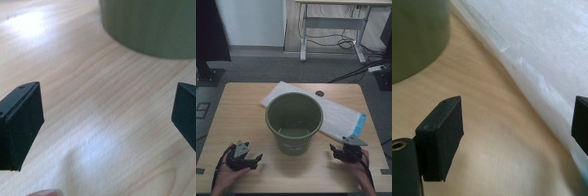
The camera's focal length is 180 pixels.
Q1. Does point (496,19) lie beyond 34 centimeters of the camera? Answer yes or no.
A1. no

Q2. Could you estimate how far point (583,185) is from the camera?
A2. 11.1 centimeters

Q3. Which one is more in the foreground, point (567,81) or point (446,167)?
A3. point (446,167)

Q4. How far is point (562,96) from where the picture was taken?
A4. 15.7 centimeters

